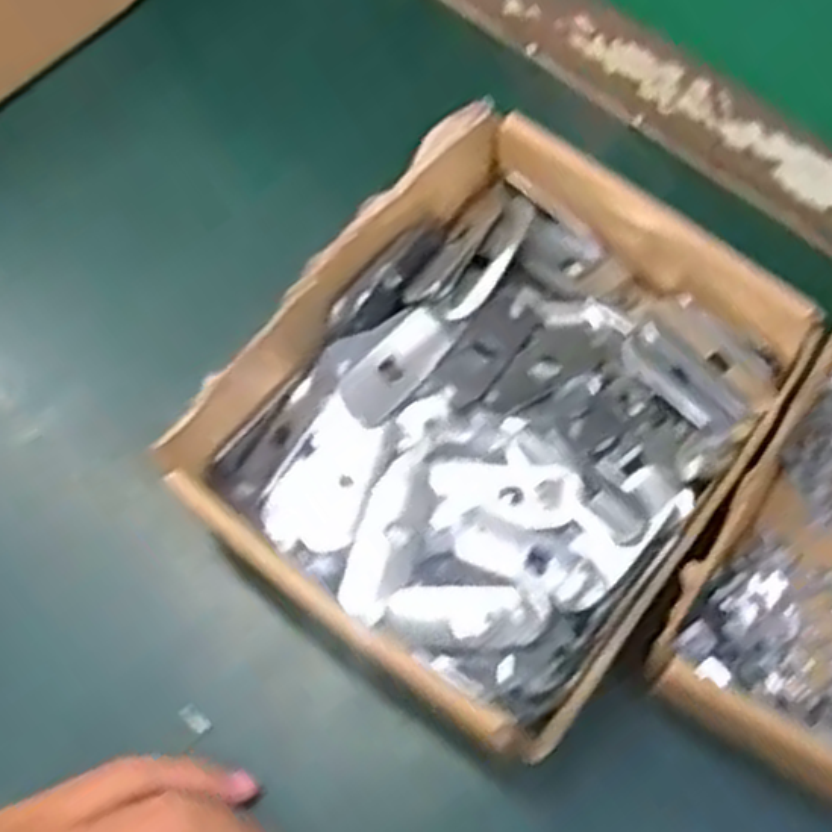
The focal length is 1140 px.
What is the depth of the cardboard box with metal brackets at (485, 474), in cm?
36.7
